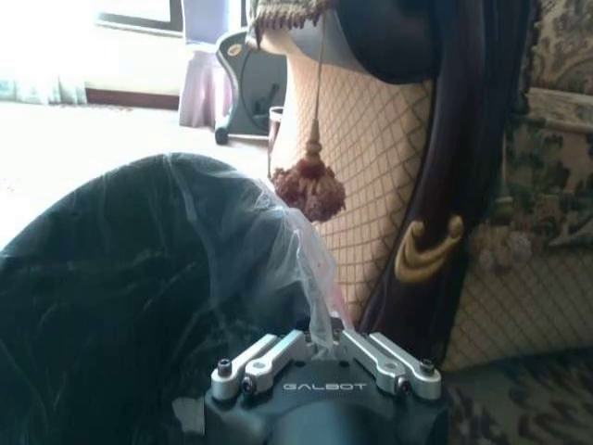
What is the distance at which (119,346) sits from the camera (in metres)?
0.21

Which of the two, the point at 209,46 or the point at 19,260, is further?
the point at 209,46

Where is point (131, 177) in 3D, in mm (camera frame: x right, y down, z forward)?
(-119, -27, 212)

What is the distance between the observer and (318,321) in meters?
0.18

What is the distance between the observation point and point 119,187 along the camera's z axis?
8.26 inches

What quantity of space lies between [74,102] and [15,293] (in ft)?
9.45

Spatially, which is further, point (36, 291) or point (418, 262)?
point (418, 262)

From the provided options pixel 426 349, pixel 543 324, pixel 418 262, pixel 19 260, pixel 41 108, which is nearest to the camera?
pixel 19 260

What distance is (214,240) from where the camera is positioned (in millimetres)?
221

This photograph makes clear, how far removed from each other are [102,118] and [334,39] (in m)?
2.33

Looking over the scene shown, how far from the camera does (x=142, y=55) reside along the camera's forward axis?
2525mm

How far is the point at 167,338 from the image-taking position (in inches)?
9.04

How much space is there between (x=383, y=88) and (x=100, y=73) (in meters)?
2.80

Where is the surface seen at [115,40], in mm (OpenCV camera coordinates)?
(-1514, -1153, 2447)

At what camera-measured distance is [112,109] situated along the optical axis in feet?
7.87

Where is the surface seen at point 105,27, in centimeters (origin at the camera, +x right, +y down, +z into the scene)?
(-157.0, -121.1, 240.5)

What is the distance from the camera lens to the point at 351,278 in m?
0.55

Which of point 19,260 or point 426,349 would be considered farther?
point 426,349

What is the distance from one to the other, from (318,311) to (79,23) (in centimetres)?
305.6

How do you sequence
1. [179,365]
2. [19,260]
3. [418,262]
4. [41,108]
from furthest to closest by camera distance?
[41,108] → [418,262] → [179,365] → [19,260]

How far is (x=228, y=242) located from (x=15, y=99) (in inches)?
119.04

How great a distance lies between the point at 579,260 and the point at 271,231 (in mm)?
690

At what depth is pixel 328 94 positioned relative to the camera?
0.72 m
